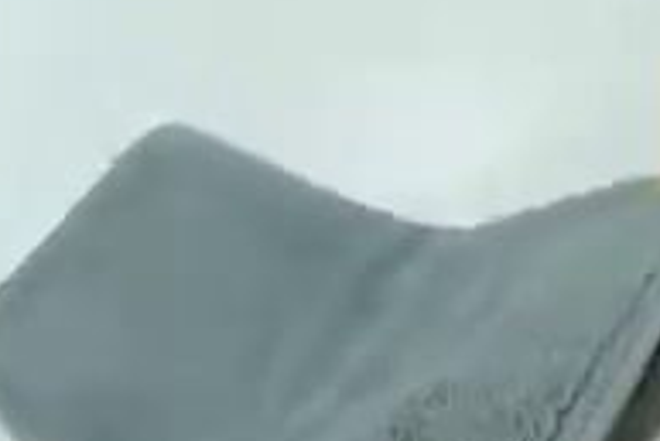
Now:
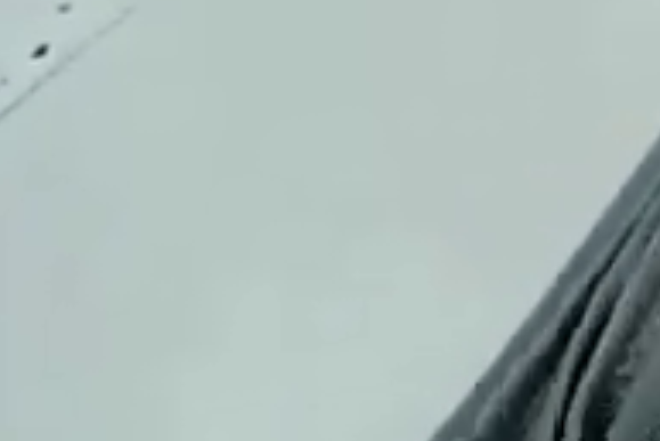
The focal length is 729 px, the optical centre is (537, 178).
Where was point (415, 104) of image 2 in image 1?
[14, 160]
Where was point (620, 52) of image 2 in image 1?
[133, 119]
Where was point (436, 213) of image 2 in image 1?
[12, 222]
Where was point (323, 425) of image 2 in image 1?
out of view
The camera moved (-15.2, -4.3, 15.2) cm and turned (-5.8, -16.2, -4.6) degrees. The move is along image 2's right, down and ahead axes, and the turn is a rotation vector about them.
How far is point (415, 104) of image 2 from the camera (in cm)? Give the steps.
In image 1: (14, 160)
Lens distortion: too large to triangulate
Estimated depth ≈ 26.5 cm
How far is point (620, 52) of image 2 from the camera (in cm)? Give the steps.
In image 1: (133, 119)
Lens distortion: too large to triangulate
Estimated depth ≈ 27.8 cm
